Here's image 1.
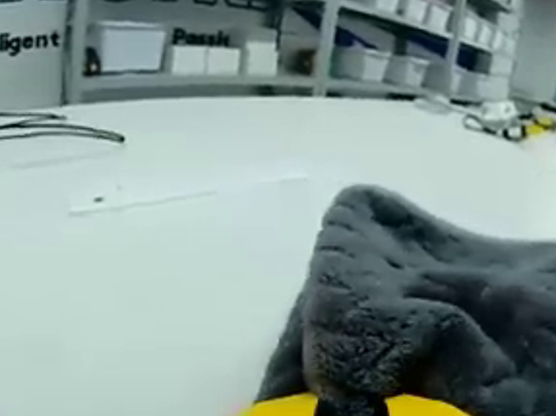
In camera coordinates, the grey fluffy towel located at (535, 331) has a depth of 0.105 metres.
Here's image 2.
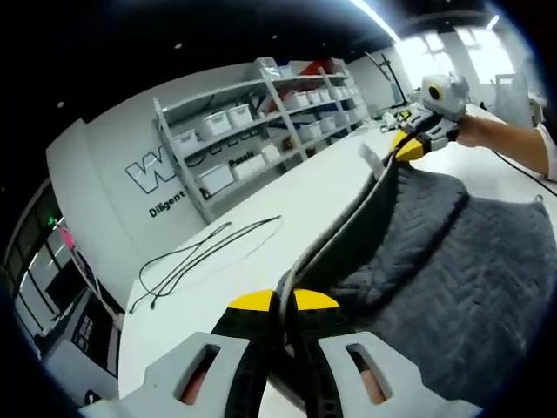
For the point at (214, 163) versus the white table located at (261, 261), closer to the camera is the white table located at (261, 261).
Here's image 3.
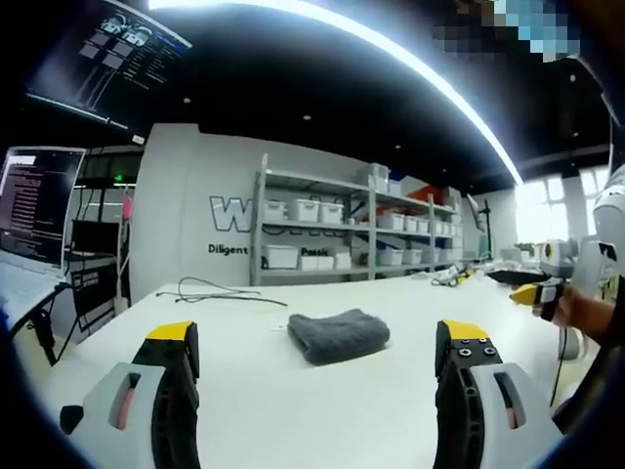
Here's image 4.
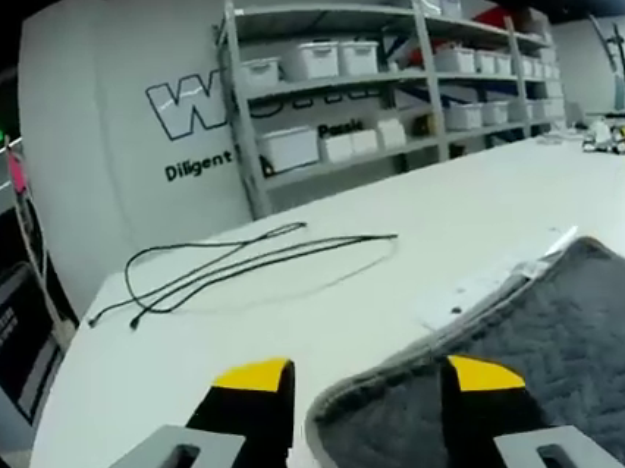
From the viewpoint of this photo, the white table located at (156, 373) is 0.281 metres away.
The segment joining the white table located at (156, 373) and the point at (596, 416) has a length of 0.379 metres.
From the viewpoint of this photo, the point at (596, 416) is 0.098 metres away.
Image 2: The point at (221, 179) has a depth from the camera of 2.106 metres.
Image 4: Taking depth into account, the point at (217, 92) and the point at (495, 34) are 2.924 metres apart.
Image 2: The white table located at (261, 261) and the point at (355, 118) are 4.230 metres apart.
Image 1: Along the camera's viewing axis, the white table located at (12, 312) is 0.199 metres out.
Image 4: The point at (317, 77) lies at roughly 1.808 metres from the camera.
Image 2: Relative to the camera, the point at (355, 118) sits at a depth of 3.581 metres.
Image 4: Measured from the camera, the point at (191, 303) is 0.425 metres away.
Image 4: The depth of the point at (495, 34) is 2.448 metres.
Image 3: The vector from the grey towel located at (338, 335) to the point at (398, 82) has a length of 2.729 metres.
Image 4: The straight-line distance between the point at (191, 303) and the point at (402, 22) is 2.812 metres.
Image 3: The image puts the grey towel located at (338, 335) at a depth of 0.360 metres.
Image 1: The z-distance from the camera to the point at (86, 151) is 0.495 metres.
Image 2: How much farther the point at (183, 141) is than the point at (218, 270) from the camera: 1.338 metres.
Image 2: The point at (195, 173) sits 2.249 metres from the camera.
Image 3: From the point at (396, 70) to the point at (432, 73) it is 0.565 metres.
